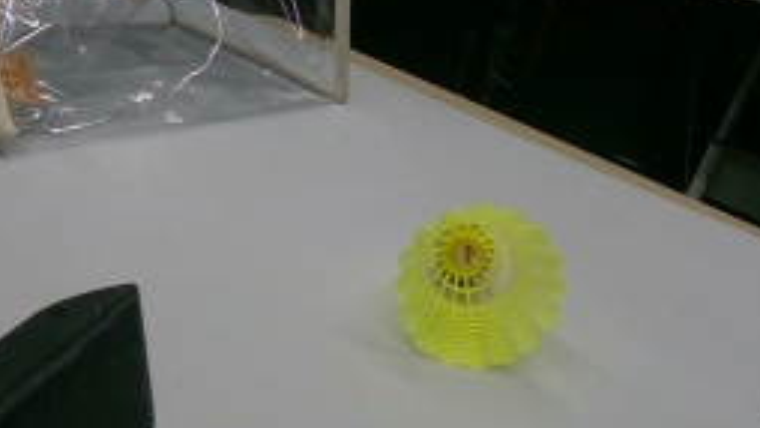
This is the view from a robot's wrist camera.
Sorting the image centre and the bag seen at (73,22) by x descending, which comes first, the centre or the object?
The centre.
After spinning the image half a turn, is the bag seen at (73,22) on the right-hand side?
Yes.
